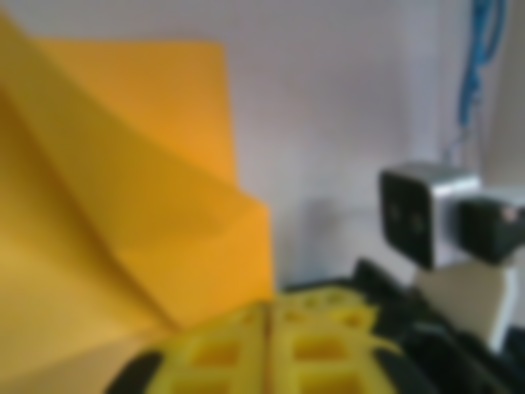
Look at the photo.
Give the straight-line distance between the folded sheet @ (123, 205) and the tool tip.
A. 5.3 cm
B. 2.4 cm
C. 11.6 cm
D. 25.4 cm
A
